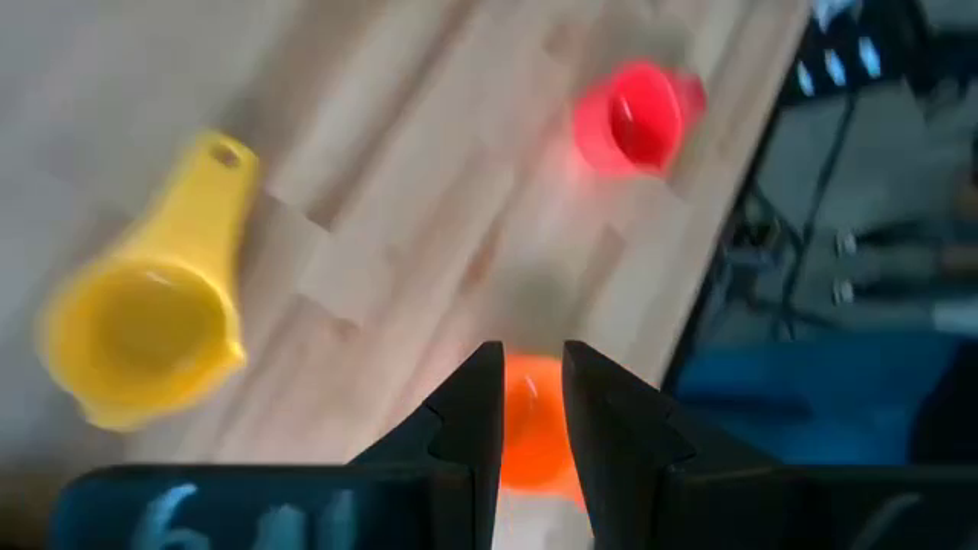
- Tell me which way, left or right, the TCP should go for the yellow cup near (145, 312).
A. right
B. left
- B. left
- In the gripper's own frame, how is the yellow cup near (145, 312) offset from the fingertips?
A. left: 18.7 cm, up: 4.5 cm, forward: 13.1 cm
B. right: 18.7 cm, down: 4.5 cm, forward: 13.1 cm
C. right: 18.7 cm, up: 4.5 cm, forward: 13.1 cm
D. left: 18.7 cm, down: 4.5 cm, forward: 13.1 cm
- D. left: 18.7 cm, down: 4.5 cm, forward: 13.1 cm
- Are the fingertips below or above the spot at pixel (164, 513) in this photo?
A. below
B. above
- B. above
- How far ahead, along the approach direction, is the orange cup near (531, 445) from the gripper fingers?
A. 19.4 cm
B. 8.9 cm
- A. 19.4 cm
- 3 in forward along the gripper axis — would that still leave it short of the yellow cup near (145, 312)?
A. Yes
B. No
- A. Yes
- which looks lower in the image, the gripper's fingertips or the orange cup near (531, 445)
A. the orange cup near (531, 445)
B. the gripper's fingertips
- A. the orange cup near (531, 445)
